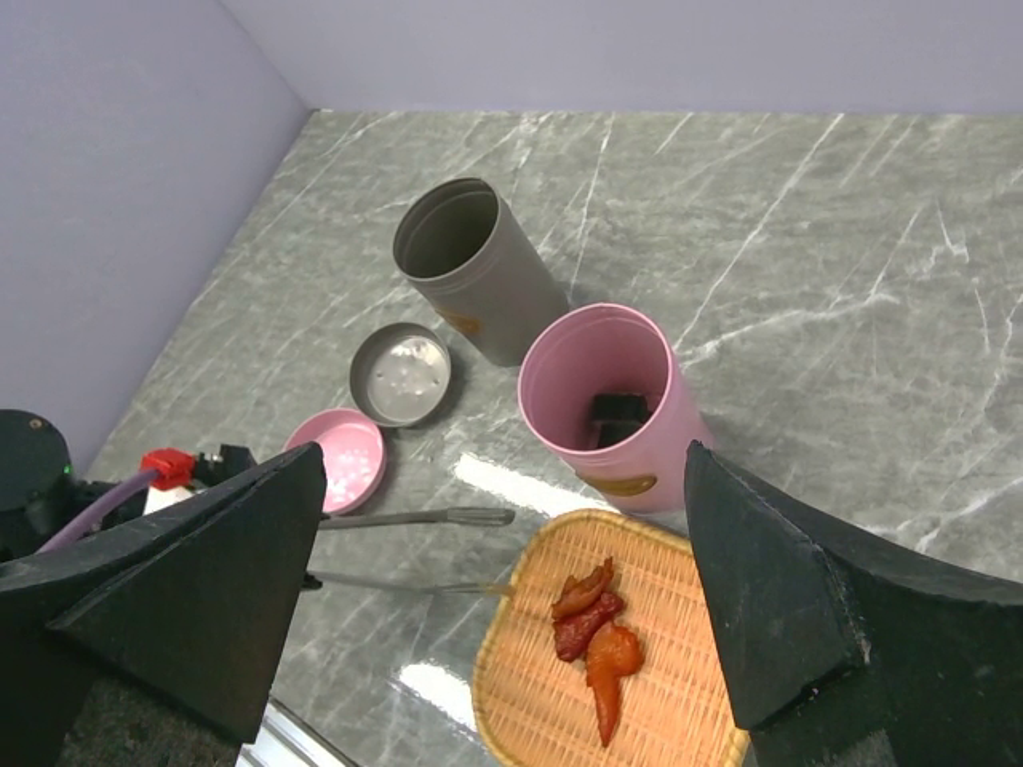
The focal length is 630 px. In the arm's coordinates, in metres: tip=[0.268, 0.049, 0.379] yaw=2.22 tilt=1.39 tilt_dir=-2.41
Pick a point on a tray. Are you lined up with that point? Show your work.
Tray: at (688, 719)
Spot straight below the gripper: (727, 632)
Offset right in the picture ≈ -0.032 m
Offset up in the picture ≈ -0.056 m
Picture right, in the arm's axes = (cos(yaw), sin(yaw)) = (cos(2.22), sin(2.22)) = (-0.605, 0.797)
Picture up, in the arm's axes = (-sin(yaw), cos(yaw)) = (-0.797, -0.605)
Move = offset right × picture right + offset up × picture up = -0.032 × (-0.605, 0.797) + (-0.056) × (-0.797, -0.605) = (0.064, 0.008) m
Goal = tip + move = (0.268, 0.049) + (0.064, 0.008) = (0.332, 0.057) m
Length of the move = √(0.064² + 0.008²) = 0.064 m
Lined up (within 0.02 m)? 0.064 ≥ 0.02, so no
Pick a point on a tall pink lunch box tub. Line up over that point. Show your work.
Tall pink lunch box tub: at (616, 400)
Spot straight below the gripper: (727, 632)
Offset right in the picture ≈ -0.056 m
Offset up in the picture ≈ 0.174 m
Picture right, in the arm's axes = (cos(yaw), sin(yaw)) = (cos(2.22), sin(2.22)) = (-0.605, 0.797)
Picture up, in the arm's axes = (-sin(yaw), cos(yaw)) = (-0.797, -0.605)
Move = offset right × picture right + offset up × picture up = -0.056 × (-0.605, 0.797) + 0.174 × (-0.797, -0.605) = (-0.105, -0.150) m
Goal = tip + move = (0.268, 0.049) + (-0.105, -0.150) = (0.163, -0.101) m
Length of the move = √((-0.105)² + (-0.150)²) = 0.183 m
Lined up before moving (within 0.02 m)? 0.183 ≥ 0.02, so no
